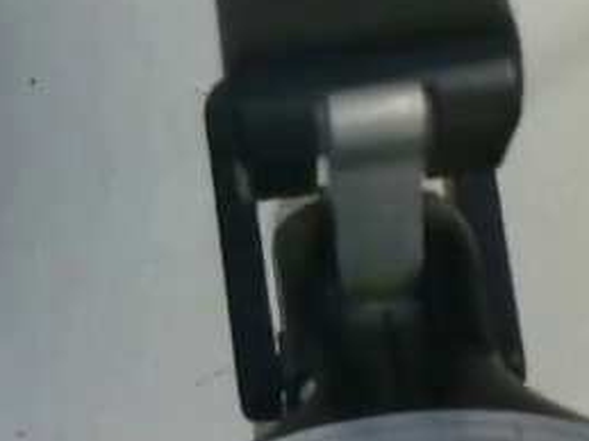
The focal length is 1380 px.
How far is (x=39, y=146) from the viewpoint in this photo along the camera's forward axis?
1.358 feet

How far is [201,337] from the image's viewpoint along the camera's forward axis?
0.496 metres

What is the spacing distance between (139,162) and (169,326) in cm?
7.9

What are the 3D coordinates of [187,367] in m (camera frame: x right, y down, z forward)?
(-0.039, 0.054, 0.505)

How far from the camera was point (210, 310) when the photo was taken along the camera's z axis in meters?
0.487

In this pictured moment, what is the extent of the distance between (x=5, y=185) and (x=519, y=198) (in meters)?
0.180

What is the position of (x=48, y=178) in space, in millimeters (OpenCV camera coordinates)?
(-76, -13, 424)

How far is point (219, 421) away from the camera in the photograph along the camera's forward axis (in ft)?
1.747

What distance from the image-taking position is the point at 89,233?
1.460ft

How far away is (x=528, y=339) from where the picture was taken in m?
0.551

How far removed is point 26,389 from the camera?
0.490 meters

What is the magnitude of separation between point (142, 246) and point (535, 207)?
0.140 m

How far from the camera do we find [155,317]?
48.2 centimetres

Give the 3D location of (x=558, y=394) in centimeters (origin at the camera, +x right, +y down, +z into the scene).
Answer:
(10.6, 7.1, 58.0)

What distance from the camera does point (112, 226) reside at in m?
0.446
